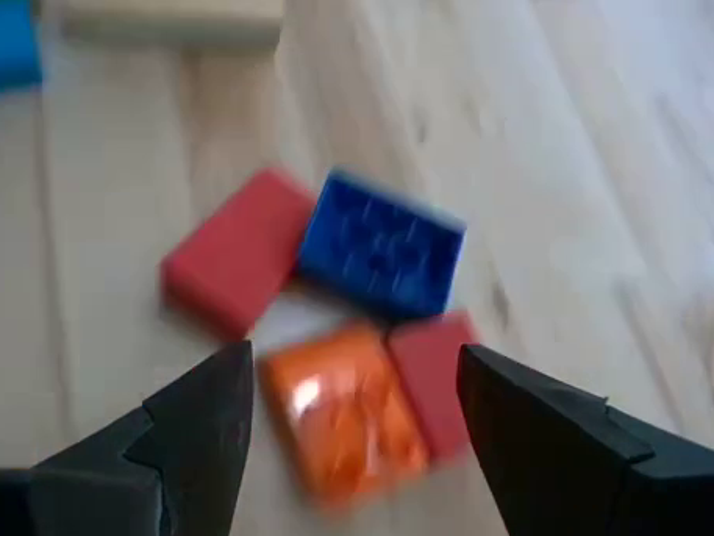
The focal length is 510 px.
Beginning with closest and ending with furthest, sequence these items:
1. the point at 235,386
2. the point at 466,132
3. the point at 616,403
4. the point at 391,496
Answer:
the point at 235,386
the point at 391,496
the point at 616,403
the point at 466,132

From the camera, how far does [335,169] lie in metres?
0.188

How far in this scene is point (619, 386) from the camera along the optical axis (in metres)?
0.194

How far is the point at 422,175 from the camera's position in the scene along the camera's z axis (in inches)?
7.86

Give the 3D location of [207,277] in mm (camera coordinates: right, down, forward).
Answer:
(-41, 3, 135)

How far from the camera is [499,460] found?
88mm

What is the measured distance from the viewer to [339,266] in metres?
0.151

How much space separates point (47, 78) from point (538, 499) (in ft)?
0.618

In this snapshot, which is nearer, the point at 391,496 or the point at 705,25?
the point at 391,496

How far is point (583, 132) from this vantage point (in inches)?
9.27

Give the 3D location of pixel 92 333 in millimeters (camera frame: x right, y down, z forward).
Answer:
(-78, 19, 143)

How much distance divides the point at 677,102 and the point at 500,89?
3.93 inches

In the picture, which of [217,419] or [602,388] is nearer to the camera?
[217,419]

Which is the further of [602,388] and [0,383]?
[602,388]

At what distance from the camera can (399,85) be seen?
0.212 metres

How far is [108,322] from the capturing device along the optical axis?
14.5cm

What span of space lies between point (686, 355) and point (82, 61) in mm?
253

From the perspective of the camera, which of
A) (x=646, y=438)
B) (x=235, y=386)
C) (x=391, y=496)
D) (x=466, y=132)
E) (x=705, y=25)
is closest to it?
(x=646, y=438)

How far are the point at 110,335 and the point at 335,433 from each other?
7.2cm

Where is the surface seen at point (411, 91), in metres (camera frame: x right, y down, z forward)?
(0.022, -0.073, 0.213)

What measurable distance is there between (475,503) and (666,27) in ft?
0.875

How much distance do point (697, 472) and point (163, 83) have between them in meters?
0.185

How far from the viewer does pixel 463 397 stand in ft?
0.342
